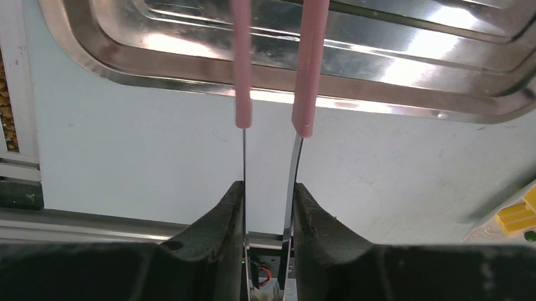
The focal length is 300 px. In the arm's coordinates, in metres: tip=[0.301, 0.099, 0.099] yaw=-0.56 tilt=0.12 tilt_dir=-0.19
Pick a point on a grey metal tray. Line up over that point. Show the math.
Grey metal tray: at (445, 51)
Spot straight below the gripper: (259, 93)
Gap right in the image ≈ 0.130 m
Gap up in the image ≈ 0.017 m
Image right, in the arm's axes = (cos(yaw), sin(yaw)) = (cos(-0.56), sin(-0.56)) = (0.847, -0.531)
Image up, in the arm's axes = (-sin(yaw), cos(yaw)) = (0.531, 0.847)
Move = gap right × image right + gap up × image up = 0.130 × (0.847, -0.531) + 0.017 × (0.531, 0.847) = (0.119, -0.055) m
New position = tip + move = (0.301, 0.099) + (0.119, -0.055) = (0.420, 0.044) m
Distance to move = √(0.119² + (-0.055)²) = 0.131 m
Lined up before the move (within 0.02 m)? 0.131 ≥ 0.02, so no
